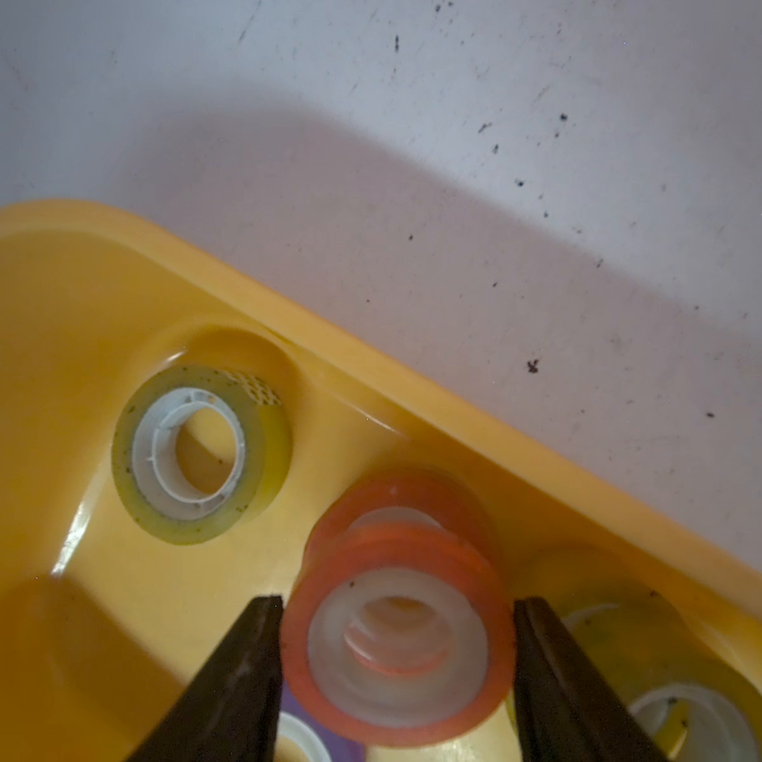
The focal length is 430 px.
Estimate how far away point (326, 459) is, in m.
0.137
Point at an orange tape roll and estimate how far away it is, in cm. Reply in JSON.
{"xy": [399, 596], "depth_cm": 8.9}
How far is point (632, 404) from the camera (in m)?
0.125
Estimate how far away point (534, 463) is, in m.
0.067
